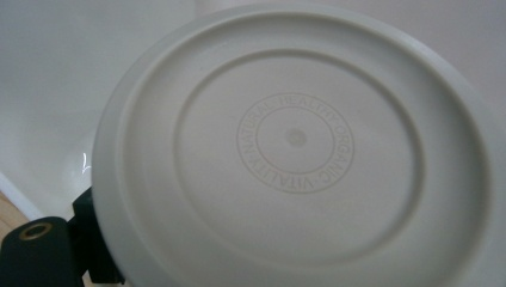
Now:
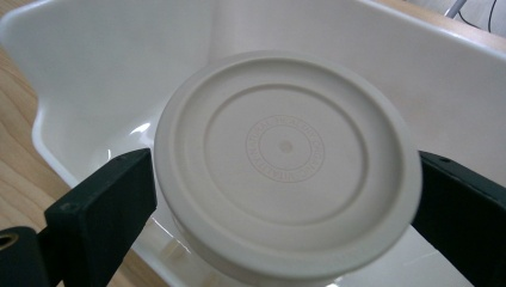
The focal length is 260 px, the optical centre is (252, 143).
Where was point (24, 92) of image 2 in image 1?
out of view
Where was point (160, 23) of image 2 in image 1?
out of view
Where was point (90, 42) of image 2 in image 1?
[35, 20]
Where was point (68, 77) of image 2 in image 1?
[14, 67]
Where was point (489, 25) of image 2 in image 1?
out of view
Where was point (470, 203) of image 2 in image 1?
out of view
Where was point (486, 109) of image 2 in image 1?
out of view
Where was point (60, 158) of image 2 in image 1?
[14, 170]
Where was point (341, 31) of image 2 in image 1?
out of view
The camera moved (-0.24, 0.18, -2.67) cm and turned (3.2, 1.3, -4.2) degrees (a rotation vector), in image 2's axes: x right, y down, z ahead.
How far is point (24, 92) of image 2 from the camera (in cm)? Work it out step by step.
Match in image 1: out of view, so can't triangulate
Estimated depth ≈ 19.9 cm
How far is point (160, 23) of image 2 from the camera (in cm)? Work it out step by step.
Match in image 1: out of view, so can't triangulate
Estimated depth ≈ 15.5 cm
